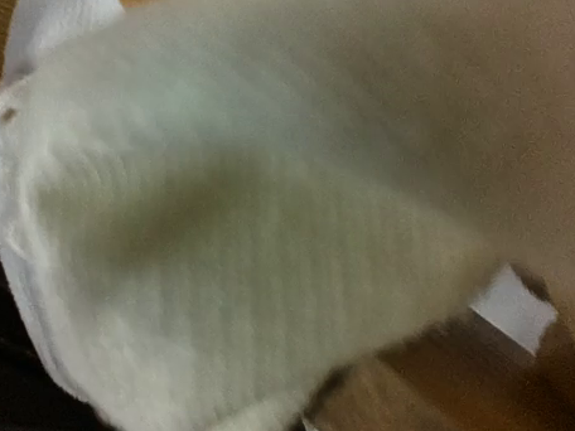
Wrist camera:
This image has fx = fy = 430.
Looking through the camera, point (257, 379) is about 7.5cm away.
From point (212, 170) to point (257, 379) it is 3.9cm.
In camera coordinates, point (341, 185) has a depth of 7.5cm.
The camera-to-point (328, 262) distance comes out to 7.4cm.
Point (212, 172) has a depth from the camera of 7.4cm.
